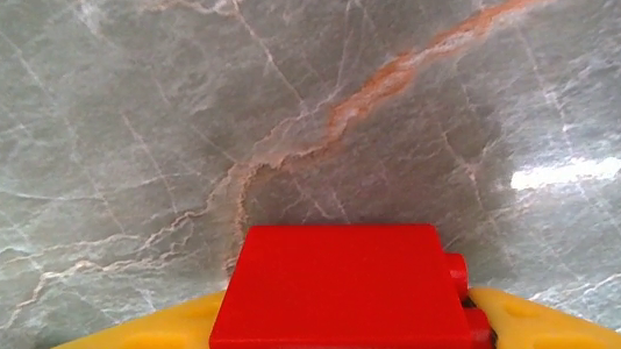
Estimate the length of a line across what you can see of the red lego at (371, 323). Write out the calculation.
Real span ≈ 4.4 cm
Edges: (215, 323), (487, 323)
Apparent span = 487 - 215 = 272 px
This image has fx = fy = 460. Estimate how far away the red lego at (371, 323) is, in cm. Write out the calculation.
Depth = focal length · real span / apparent span = 460 · 4.4 / 272 = 7.4 cm
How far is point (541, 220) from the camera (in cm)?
9.8
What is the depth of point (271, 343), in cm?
6.8
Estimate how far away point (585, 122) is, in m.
0.090
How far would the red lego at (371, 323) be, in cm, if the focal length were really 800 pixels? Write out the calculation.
Depth = focal length · real span / apparent span = 800 · 4.4 / 272 = 12.9 cm
